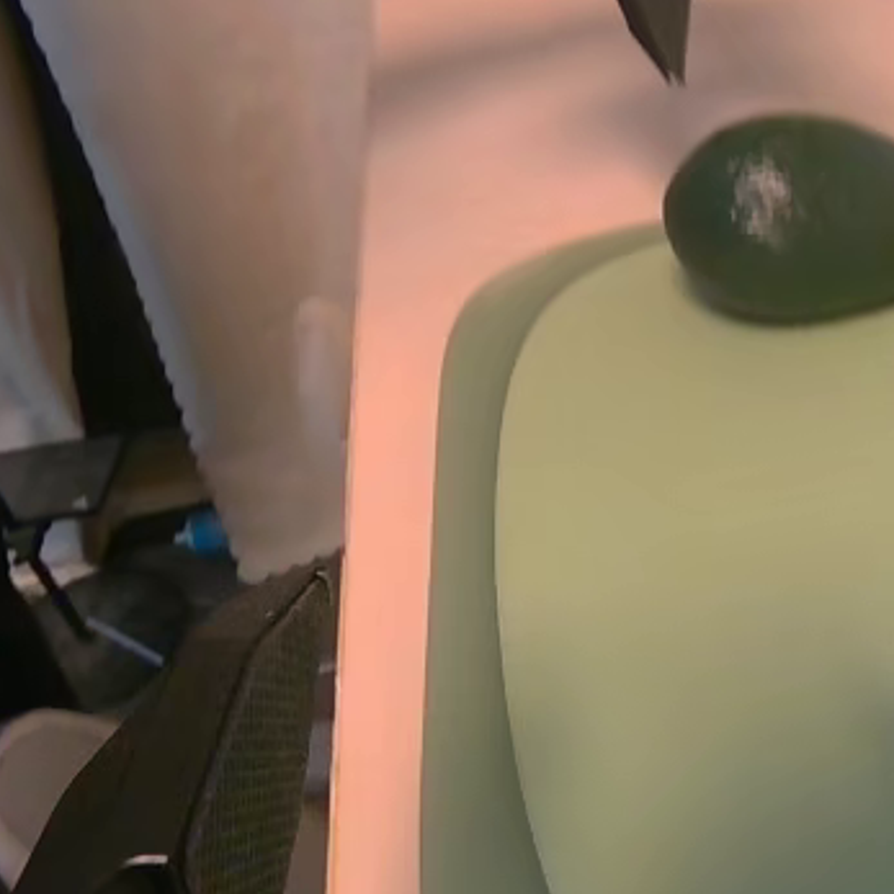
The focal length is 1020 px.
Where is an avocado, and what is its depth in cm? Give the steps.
Pixel: (799, 220)
Endpoints: (828, 119), (828, 318)
Apparent size = 318 - 119 = 199 px
Physical size: about 5.5 cm
Depth = focal length * physical size / apparent size = 1020 * 5.5 / 199 = 28.2 cm
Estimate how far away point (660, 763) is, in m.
0.205
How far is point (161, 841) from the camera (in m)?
0.082
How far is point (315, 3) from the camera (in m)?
0.831
